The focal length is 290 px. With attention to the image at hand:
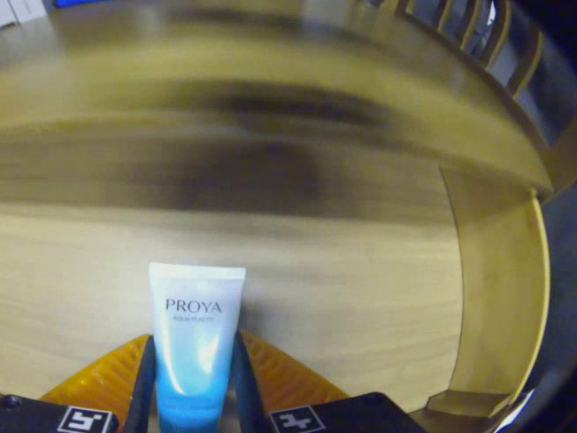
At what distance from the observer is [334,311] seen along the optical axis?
0.674 feet

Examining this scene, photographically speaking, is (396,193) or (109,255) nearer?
(109,255)

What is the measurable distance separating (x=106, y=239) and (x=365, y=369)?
9.33 inches

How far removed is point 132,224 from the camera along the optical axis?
19.1 cm

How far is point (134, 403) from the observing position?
2.63 inches

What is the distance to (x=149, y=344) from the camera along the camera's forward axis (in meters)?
0.118

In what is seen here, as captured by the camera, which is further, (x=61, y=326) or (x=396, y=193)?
(x=396, y=193)

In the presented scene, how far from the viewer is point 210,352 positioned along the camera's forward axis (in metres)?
0.117

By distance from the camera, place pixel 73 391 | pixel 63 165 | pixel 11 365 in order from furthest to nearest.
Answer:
1. pixel 63 165
2. pixel 11 365
3. pixel 73 391

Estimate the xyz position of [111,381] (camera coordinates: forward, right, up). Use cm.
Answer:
(7.7, -6.3, -7.6)

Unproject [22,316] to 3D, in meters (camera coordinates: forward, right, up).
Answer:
(0.129, -0.191, -0.089)

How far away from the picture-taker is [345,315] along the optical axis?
20.6 centimetres

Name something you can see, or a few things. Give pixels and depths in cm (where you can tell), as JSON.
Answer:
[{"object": "pale wooden open drawer", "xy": [49, 283], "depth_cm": 15.0}, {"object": "white-to-blue plastic squeeze tube", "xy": [195, 345], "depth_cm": 11.6}, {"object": "wooden countertop", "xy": [119, 71]}]

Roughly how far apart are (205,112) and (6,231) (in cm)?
22.5

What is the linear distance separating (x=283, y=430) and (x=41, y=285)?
8.06 inches

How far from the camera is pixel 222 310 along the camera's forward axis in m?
0.122

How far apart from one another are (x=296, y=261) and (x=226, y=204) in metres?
0.073

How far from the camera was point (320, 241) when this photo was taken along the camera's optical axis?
22.7cm
